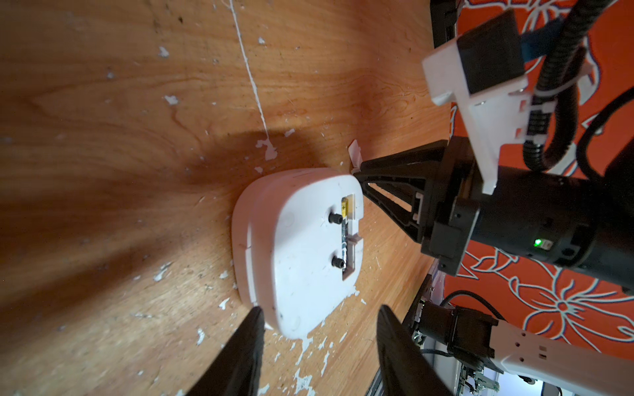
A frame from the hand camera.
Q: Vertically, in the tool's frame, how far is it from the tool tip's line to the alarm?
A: 1.0 centimeters up
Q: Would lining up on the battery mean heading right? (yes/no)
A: Yes
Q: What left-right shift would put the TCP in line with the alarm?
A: 1.2 centimeters left
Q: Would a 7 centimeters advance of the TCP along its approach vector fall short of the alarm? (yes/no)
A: No
